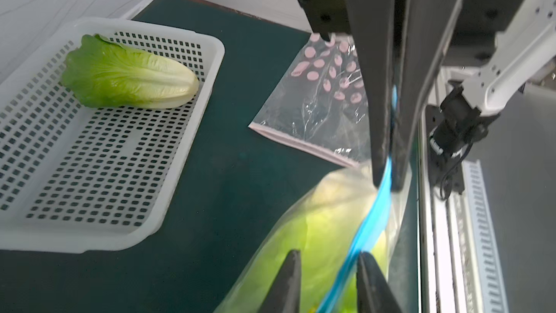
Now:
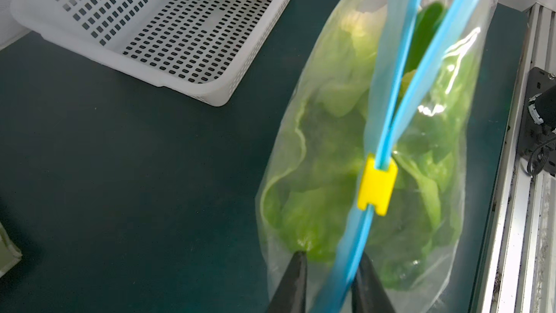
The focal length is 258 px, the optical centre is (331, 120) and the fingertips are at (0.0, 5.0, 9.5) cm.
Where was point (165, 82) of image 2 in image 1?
[89, 245]
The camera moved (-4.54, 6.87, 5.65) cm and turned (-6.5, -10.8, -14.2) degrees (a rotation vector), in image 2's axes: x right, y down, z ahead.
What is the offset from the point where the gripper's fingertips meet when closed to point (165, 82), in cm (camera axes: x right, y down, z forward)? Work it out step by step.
Match in image 1: (89, 245)
Lens distortion: small, but non-square pixels can throw off triangulation
Estimated depth: about 27.3 cm
Right of the camera: about -17.6 cm
Down from the camera: about -3.7 cm
Offset = (right, down, depth) - fingertips = (-17.6, -3.7, 27.3) - (0.0, 5.0, 9.5) = (-17.6, -8.7, 17.8) cm
Between the fingers? no
